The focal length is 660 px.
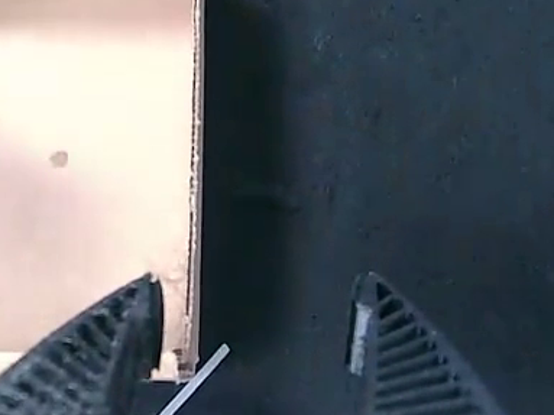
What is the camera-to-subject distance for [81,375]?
10.1 cm

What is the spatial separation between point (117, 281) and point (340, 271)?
0.074 metres

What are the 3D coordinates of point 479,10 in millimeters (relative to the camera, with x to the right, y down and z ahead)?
(70, -69, 238)

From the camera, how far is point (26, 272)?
0.216 m

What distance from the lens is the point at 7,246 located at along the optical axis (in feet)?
0.716

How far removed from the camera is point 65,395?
96mm

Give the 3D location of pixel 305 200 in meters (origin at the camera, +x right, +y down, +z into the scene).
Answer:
(0.010, -0.002, 0.224)

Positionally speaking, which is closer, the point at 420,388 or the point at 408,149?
the point at 420,388

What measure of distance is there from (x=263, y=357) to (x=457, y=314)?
0.063 metres

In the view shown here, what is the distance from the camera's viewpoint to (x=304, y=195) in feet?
0.735

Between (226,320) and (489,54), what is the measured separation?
0.128m

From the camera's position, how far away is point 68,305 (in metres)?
0.214

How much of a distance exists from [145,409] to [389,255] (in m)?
0.094

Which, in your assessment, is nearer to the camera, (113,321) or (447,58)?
(113,321)

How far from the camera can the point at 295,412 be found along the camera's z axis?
8.25 inches

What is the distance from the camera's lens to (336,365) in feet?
0.697

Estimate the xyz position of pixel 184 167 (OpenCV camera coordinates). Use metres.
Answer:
(-0.032, -0.014, 0.224)

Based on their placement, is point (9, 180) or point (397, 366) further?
point (9, 180)

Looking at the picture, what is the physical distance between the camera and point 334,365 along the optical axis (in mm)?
213

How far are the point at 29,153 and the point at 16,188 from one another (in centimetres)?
1.3
